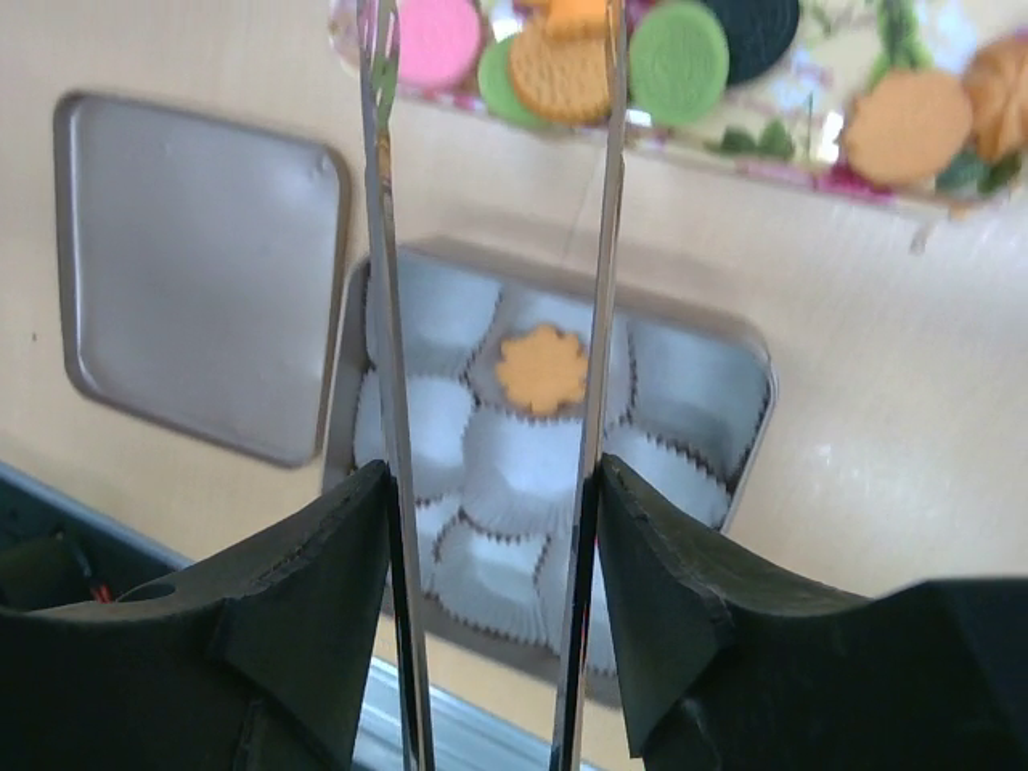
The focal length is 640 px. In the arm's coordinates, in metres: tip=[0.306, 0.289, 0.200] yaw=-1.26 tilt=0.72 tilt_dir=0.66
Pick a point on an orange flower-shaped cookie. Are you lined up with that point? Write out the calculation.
Orange flower-shaped cookie: at (540, 370)
Spot straight below the gripper: (601, 366)
Gap right in the image ≈ -0.028 m
Gap up in the image ≈ -0.003 m
Image right, in the arm's axes = (cos(yaw), sin(yaw)) = (cos(-1.26), sin(-1.26)) = (0.306, -0.952)
Image up, in the arm's axes = (-sin(yaw), cos(yaw)) = (0.952, 0.306)
Move = gap right × image right + gap up × image up = -0.028 × (0.306, -0.952) + (-0.003) × (0.952, 0.306) = (-0.011, 0.026) m
Goal = tip + move = (0.306, 0.289) + (-0.011, 0.026) = (0.295, 0.315) m
Length of the move = √((-0.011)² + 0.026²) = 0.028 m
Lined up (within 0.02 m)? 0.028 ≥ 0.02, so no
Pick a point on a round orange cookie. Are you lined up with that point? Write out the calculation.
Round orange cookie: at (558, 76)
Spot straight below the gripper: (601, 366)
Gap right in the image ≈ -0.016 m
Gap up in the image ≈ 0.121 m
Image right, in the arm's axes = (cos(yaw), sin(yaw)) = (cos(-1.26), sin(-1.26)) = (0.306, -0.952)
Image up, in the arm's axes = (-sin(yaw), cos(yaw)) = (0.952, 0.306)
Move = gap right × image right + gap up × image up = -0.016 × (0.306, -0.952) + 0.121 × (0.952, 0.306) = (0.110, 0.052) m
Goal = tip + move = (0.306, 0.289) + (0.110, 0.052) = (0.416, 0.341) m
Length of the move = √(0.110² + 0.052²) = 0.122 m
Lined up (within 0.02 m)? 0.122 ≥ 0.02, so no
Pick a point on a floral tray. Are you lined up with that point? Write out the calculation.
Floral tray: at (776, 127)
Spot straight below the gripper: (601, 366)
Gap right in the image ≈ 0.069 m
Gap up in the image ≈ 0.102 m
Image right, in the arm's axes = (cos(yaw), sin(yaw)) = (cos(-1.26), sin(-1.26)) = (0.306, -0.952)
Image up, in the arm's axes = (-sin(yaw), cos(yaw)) = (0.952, 0.306)
Move = gap right × image right + gap up × image up = 0.069 × (0.306, -0.952) + 0.102 × (0.952, 0.306) = (0.118, -0.034) m
Goal = tip + move = (0.306, 0.289) + (0.118, -0.034) = (0.424, 0.255) m
Length of the move = √(0.118² + (-0.034)²) = 0.123 m
Lined up (within 0.02 m)? 0.123 ≥ 0.02, so no
